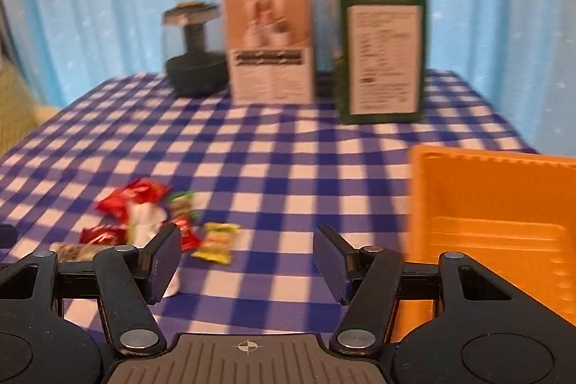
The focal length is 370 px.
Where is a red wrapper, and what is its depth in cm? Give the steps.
Pixel: (191, 242)
Edge pixels: (181, 214), (193, 250)
Size in the image = √((193 - 181)² + (250 - 214)²) = 38 px
True size ≈ 3.6 cm
Distance from the camera = focal length · true size / size in the image = 370 · 3.6 / 38 = 35.1 cm
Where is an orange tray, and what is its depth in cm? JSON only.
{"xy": [544, 221], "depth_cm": 27.8}
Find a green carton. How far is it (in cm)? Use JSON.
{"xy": [381, 16], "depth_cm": 43.4}
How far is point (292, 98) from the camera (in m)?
0.592
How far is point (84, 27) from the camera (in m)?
1.138
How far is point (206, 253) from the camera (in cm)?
31.7
